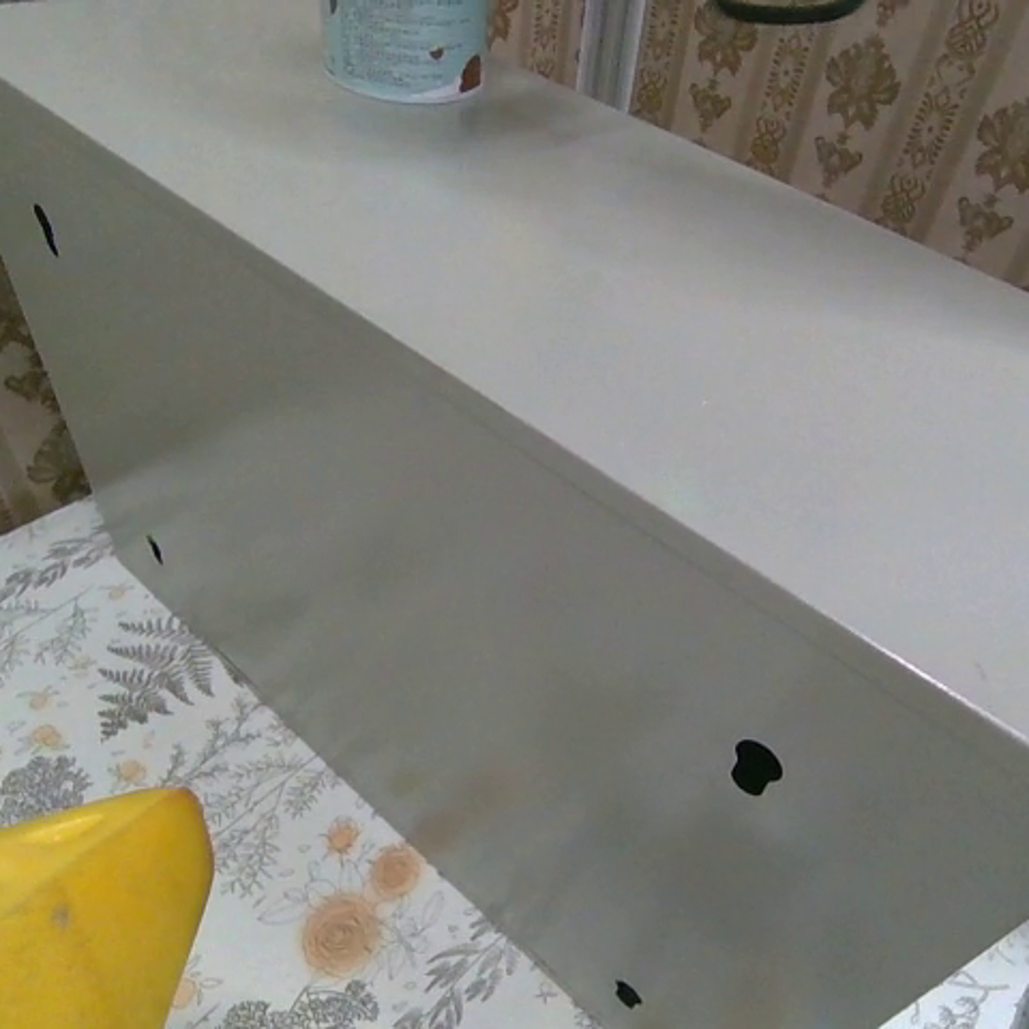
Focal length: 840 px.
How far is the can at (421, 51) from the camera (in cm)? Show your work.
True size ≈ 6.9 cm
Edges: (324, 51), (483, 51)
Size in the image = 483 - 324 = 159 px
Depth = focal length * true size / size in the image = 840 * 6.9 / 159 = 36.5 cm
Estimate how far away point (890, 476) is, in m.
0.23
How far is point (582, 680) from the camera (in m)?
0.27
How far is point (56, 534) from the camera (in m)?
0.60
